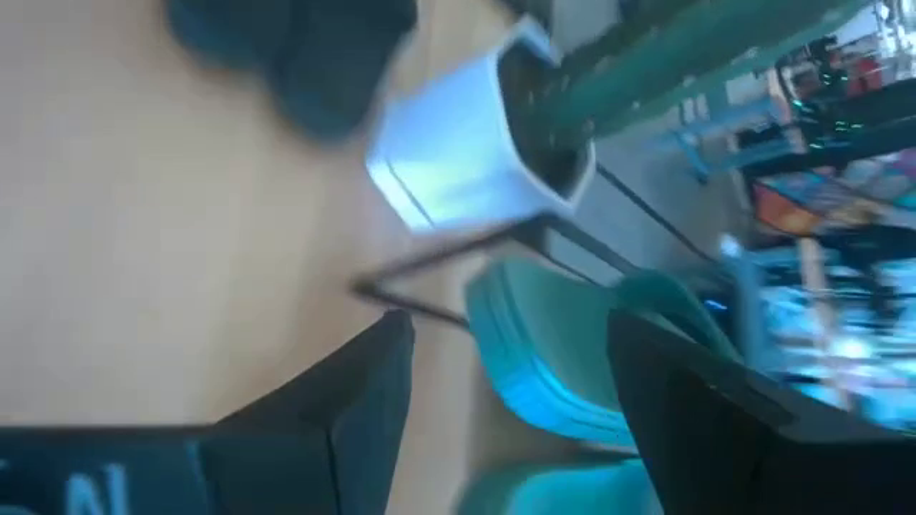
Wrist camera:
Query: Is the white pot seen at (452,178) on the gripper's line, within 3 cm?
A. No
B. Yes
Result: B. Yes
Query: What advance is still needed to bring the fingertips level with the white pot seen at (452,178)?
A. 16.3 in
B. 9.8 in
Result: B. 9.8 in
